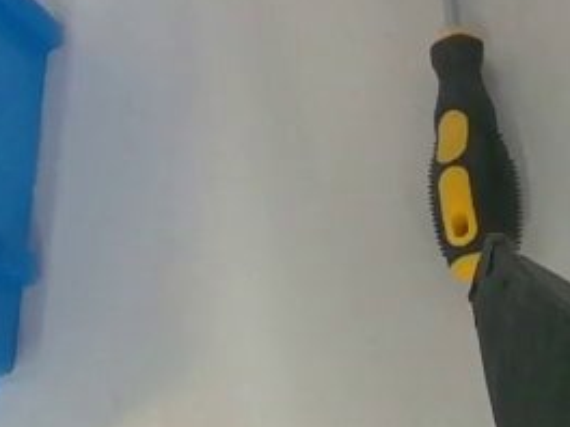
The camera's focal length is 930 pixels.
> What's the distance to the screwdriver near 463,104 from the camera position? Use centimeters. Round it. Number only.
33
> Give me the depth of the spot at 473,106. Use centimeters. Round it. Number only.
33
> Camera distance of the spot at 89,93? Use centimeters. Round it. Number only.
44
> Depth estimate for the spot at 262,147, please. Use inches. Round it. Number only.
15
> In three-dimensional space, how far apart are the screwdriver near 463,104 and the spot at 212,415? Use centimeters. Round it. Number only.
14
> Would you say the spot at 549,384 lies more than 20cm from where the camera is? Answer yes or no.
No.
